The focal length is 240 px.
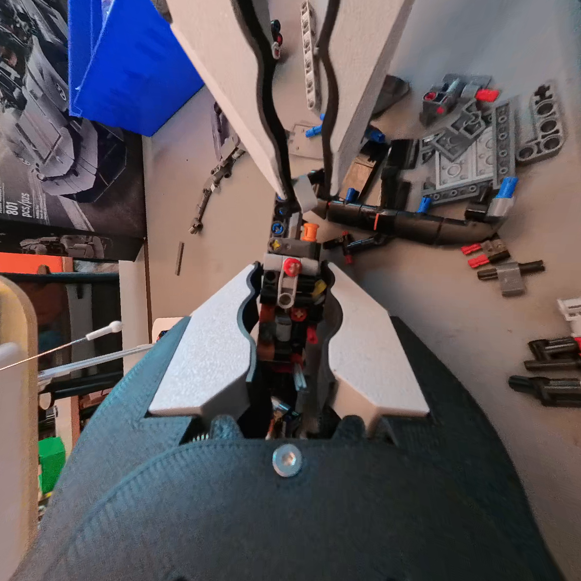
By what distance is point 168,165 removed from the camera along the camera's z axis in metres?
0.373

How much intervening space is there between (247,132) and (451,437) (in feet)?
0.362

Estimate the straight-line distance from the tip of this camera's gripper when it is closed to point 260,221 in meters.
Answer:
0.107

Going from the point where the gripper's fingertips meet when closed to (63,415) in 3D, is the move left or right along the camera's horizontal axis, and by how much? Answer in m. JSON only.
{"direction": "left", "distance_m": 1.310}

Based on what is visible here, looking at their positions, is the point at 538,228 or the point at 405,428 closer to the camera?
the point at 405,428

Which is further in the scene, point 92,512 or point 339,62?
point 339,62

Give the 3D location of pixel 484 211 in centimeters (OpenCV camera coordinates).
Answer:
(8.9, -3.7, 11.2)

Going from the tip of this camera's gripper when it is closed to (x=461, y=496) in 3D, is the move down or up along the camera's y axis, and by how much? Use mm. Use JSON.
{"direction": "down", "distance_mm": 53}

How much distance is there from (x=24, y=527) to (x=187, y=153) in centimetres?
42.0

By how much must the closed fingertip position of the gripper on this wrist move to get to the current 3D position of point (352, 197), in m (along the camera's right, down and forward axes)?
(0.042, -0.048, 0.014)

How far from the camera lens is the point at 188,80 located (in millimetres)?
292

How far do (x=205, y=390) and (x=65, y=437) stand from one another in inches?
79.56

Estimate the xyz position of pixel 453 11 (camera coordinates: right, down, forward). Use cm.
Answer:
(9.0, -15.4, 13.4)

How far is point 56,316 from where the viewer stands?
1.001 meters

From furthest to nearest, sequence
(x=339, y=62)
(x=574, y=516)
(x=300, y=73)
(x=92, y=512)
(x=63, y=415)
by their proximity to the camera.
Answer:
1. (x=63, y=415)
2. (x=300, y=73)
3. (x=574, y=516)
4. (x=339, y=62)
5. (x=92, y=512)

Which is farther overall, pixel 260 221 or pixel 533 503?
pixel 260 221

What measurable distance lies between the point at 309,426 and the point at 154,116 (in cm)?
45.2

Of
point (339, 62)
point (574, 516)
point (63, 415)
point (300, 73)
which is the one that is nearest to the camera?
point (339, 62)

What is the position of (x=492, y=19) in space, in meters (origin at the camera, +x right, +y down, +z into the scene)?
(0.103, -0.138, 0.124)

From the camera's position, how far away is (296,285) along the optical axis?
0.111 metres

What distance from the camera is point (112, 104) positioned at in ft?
1.069

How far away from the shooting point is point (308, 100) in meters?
0.191

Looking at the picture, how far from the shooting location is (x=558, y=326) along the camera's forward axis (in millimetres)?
110

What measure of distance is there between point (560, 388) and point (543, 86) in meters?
0.131

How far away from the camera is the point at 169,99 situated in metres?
0.323

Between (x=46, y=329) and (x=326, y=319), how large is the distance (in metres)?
1.324

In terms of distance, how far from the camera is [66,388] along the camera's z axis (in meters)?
0.989
